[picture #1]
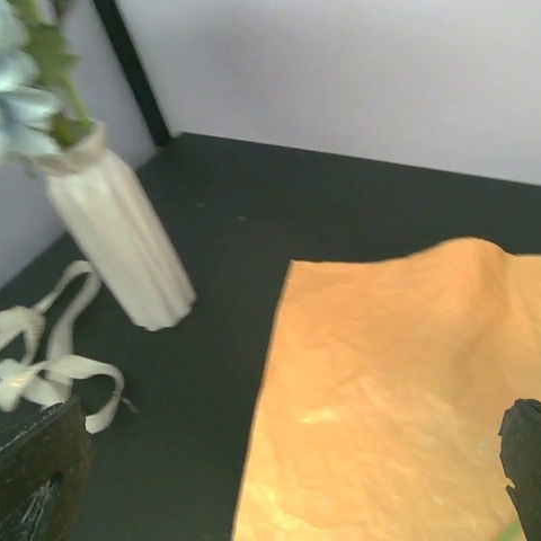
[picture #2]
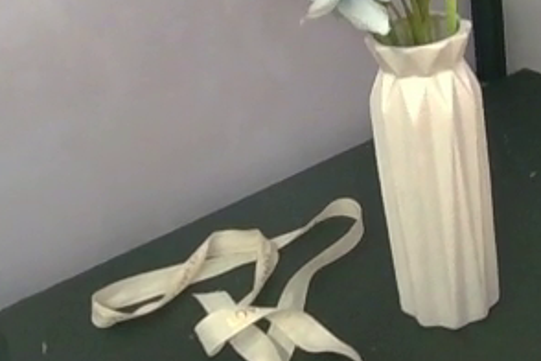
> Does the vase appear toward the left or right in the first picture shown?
left
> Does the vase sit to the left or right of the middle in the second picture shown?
right
